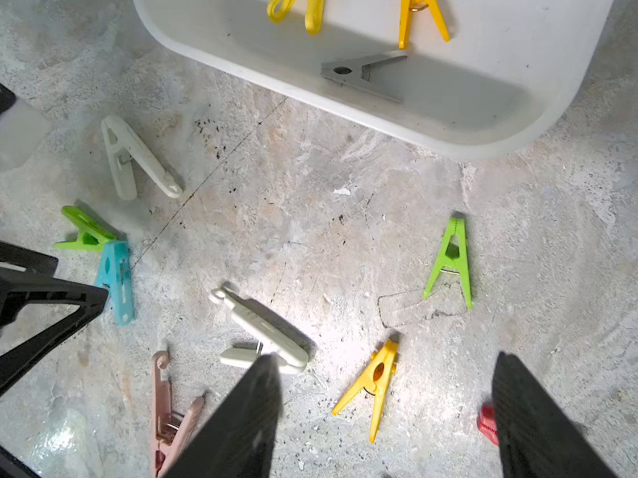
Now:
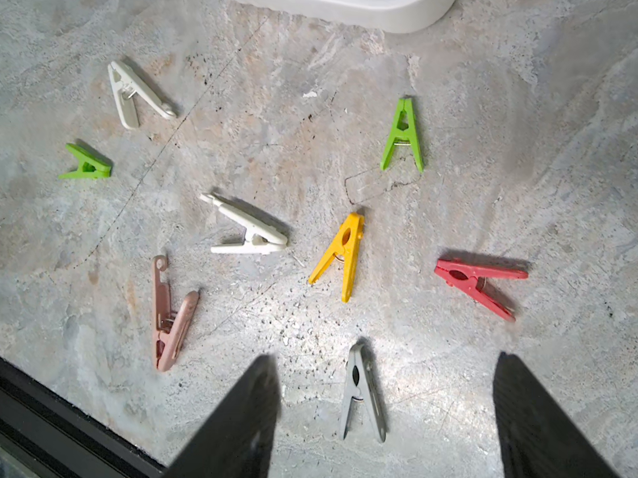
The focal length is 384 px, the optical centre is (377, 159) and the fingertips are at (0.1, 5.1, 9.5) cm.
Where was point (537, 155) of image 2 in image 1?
[606, 308]
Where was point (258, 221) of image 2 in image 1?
[276, 331]
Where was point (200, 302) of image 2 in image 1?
[205, 407]
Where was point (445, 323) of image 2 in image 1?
[483, 477]
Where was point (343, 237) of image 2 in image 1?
[375, 371]
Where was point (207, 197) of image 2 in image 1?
[217, 297]
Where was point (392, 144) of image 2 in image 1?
[439, 271]
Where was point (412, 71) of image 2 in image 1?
[465, 184]
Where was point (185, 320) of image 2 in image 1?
[189, 430]
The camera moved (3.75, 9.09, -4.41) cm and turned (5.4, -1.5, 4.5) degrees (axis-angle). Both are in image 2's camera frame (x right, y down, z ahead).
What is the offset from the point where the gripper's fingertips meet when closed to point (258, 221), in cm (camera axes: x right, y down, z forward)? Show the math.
Match in image 1: (276, 331)
Lens distortion: small
With the camera's turn undone = (276, 331) rotated by (-5.4, 1.5, -4.5) degrees = (298, 383)
Parallax in y = 383 - 221 = 162 px
Pixels from centre = 383 - 159 = 224 px
Depth = (focal length * move down - pixels from centre * move ahead) / parallax = (384 * 9.09 - 224 * (-4.41)) / 162 = (3490.56 - (-987.84)) / 162 = 4478.4 / 162 = 27.6 cm
Right of the camera: about -8.6 cm
Down from the camera: about 4.2 cm
Offset = (right, down, depth) - fingertips = (-8.6, 4.2, 27.6) - (0.1, 5.1, 9.5) = (-8.7, -0.9, 18.1) cm
Between the fingers? no
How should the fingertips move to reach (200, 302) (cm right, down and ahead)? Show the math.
Match in image 1: (205, 407)
Lens distortion: small
With the camera's turn undone = (205, 407) rotated by (-5.4, 1.5, -4.5) degrees = (228, 472)
Parallax in y = 472 - 302 = 170 px
Pixels from centre = 472 - 159 = 313 px
Depth = (focal length * move down - pixels from centre * move ahead) / parallax = (384 * 9.09 - 313 * (-4.41)) / 170 = (3490.56 - (-1380.33)) / 170 = 4870.89 / 170 = 28.7 cm
Right of the camera: about -13.2 cm
Down from the camera: about 10.0 cm
Offset = (right, down, depth) - fingertips = (-13.2, 10.0, 28.7) - (0.1, 5.1, 9.5) = (-13.3, 4.9, 19.2) cm
Between the fingers? no
